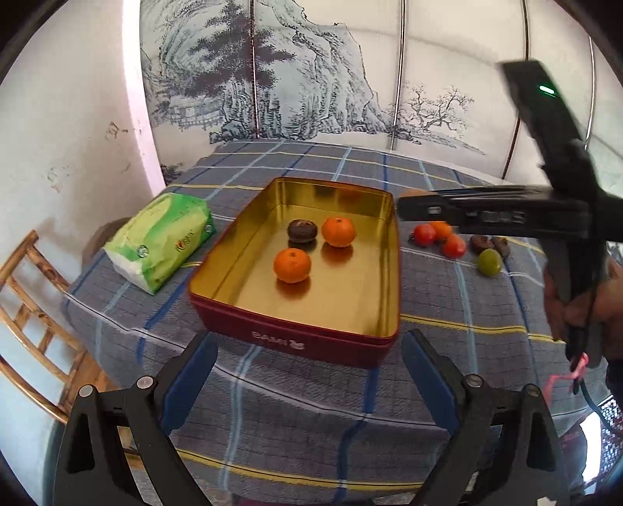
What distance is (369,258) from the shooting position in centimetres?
28.8

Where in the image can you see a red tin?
[296,343]

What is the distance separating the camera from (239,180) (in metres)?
0.46

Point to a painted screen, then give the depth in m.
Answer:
(312, 78), 0.621 m

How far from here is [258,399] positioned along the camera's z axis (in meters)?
0.17

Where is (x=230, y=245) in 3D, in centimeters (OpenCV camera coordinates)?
(-8.8, -2.2, 25.5)

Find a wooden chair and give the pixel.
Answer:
[35,311]

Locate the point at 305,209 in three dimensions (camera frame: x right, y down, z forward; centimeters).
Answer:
(-0.6, -8.5, 36.3)

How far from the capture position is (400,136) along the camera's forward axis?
0.73 meters

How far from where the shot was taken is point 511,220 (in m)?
0.08

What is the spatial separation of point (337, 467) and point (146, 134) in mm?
1202

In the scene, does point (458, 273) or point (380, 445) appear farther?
point (458, 273)

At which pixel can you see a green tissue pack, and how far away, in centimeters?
(164,241), 23.7 centimeters

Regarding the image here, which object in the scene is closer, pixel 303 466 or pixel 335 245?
pixel 303 466

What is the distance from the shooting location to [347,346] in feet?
0.54

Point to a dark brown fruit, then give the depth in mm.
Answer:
(302, 231), 292 mm

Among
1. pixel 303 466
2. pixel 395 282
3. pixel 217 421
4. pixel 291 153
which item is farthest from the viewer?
pixel 291 153

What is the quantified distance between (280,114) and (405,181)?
0.53 meters

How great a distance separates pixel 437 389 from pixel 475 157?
96.0cm

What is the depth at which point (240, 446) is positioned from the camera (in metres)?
0.14

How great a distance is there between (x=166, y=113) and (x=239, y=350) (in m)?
1.00

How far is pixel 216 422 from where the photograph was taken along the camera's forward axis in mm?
148
